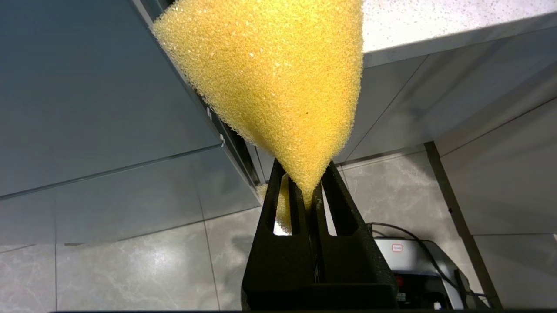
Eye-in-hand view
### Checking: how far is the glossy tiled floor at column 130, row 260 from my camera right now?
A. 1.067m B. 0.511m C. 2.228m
A

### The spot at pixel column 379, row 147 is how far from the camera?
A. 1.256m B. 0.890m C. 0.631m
B

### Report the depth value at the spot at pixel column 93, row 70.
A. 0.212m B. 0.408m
A

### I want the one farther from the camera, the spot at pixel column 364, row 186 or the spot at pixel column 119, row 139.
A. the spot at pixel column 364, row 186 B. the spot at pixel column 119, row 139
A

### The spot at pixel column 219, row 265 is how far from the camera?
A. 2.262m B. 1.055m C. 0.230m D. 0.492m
B

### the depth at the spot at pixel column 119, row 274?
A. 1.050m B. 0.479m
A

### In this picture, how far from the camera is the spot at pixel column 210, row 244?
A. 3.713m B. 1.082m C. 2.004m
B

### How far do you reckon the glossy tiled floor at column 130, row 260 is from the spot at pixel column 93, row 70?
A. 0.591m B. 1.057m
B

